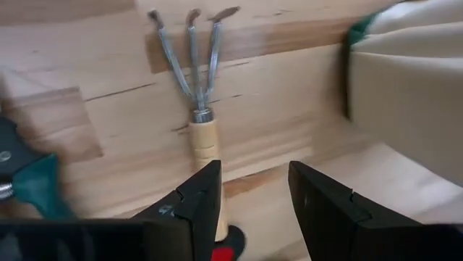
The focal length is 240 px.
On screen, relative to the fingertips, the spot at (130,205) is lower.
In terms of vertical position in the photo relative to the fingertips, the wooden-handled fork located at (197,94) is further up.
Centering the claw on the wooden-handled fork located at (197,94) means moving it 3.5 cm to the left and 2.5 cm up.
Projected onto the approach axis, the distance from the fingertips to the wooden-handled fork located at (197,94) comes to 6.1 cm.
